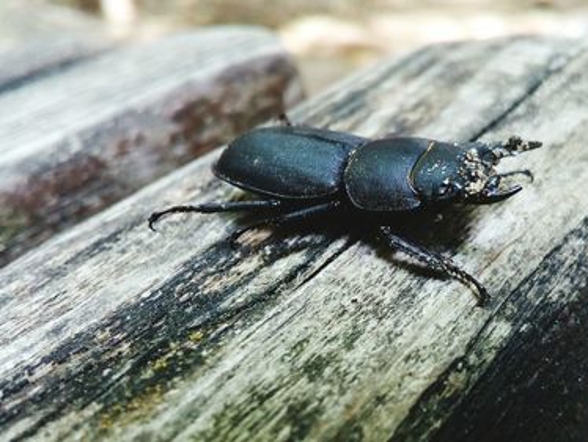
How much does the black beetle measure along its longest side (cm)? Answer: ~3.0 cm.
